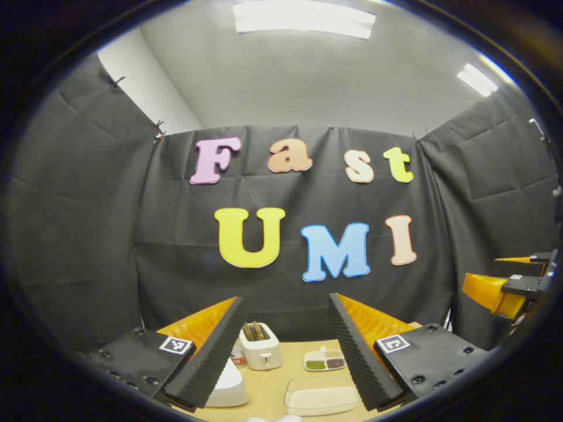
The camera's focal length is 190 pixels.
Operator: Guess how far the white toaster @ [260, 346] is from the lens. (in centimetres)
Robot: Roughly 49.9 cm.
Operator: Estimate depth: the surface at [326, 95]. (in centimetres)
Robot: Roughly 201.4 cm.
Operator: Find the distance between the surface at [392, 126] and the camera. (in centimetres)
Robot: Roughly 221.7 cm.
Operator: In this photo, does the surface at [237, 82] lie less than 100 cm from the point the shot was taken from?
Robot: No.
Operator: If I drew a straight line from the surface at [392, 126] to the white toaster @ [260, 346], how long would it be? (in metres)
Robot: Roughly 3.176 m.
